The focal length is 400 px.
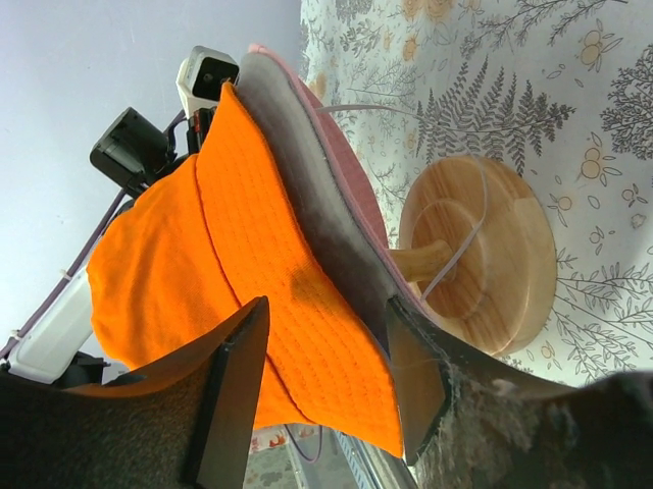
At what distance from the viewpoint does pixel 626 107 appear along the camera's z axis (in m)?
0.196

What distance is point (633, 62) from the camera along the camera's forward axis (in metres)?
0.192

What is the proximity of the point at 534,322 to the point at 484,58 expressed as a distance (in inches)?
7.25

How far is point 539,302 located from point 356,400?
14.5 cm

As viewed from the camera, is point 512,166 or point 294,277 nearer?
point 294,277

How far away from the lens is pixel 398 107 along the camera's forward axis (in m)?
0.389

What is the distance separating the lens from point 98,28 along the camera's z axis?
588 mm

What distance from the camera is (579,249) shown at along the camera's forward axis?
0.748 feet

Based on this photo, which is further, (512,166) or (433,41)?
(433,41)

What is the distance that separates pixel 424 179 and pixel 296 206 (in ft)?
0.599

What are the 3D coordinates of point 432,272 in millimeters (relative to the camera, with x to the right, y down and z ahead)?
(77, 18, 303)

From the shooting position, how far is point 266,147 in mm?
174

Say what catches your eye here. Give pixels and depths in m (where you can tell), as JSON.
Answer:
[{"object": "grey hat", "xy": [306, 194], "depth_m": 0.167}, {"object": "pink hat", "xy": [352, 183]}]

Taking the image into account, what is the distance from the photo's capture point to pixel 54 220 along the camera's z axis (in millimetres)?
700

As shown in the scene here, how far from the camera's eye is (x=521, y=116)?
0.255 metres

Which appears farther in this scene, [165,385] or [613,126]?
[613,126]

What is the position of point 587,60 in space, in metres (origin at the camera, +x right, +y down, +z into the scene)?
(0.138, -0.102, 0.212)

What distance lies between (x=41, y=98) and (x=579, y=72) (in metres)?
0.711
